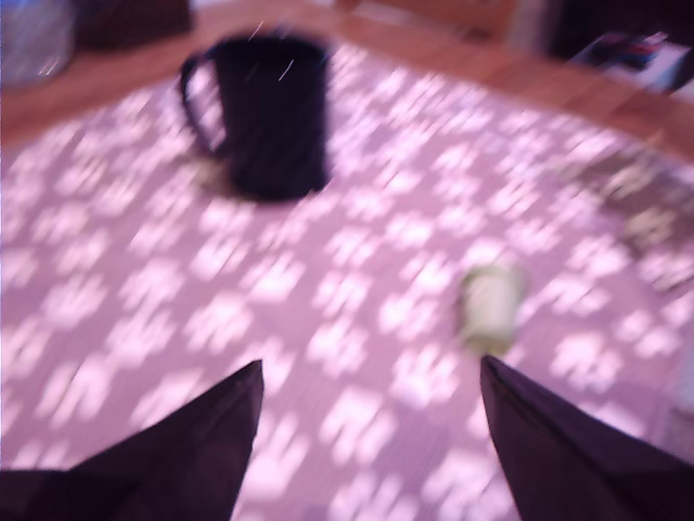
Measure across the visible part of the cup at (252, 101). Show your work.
Physical size ≈ 11.6 cm
Endpoints: (252, 35), (254, 198)
Size in pixels = √((254 − 252)² + (198 − 35)²) = 163 px
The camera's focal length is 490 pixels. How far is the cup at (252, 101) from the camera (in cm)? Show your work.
Depth = focal length × physical size ÷ size in pixels = 490 × 11.6 ÷ 163 = 34.9 cm
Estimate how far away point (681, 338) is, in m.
0.283
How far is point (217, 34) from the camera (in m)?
0.707
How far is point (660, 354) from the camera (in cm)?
27.4
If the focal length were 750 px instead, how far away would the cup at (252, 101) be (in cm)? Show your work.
Depth = focal length × physical size ÷ size in pixels = 750 × 11.6 ÷ 163 = 53.4 cm
